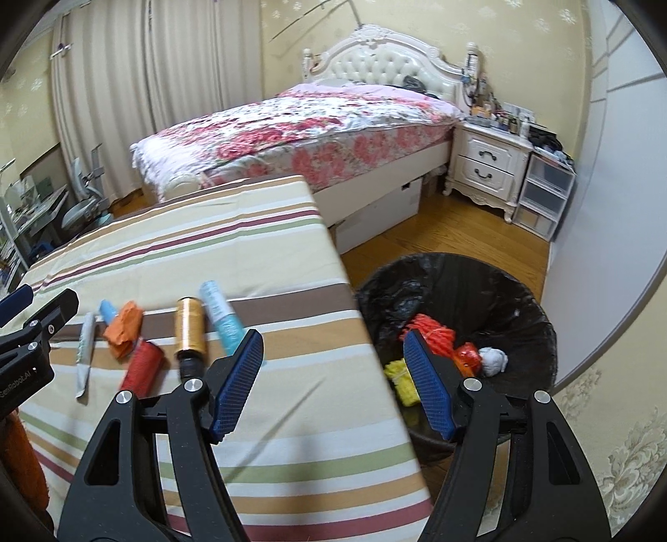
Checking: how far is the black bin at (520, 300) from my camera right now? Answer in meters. 0.291 meters.
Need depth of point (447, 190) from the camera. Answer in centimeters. 163.0 centimeters.
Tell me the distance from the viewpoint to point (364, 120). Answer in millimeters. 877 millimeters.
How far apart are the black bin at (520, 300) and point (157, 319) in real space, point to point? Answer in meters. 0.438 meters.
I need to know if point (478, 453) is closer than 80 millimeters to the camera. Yes.
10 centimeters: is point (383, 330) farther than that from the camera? Yes.
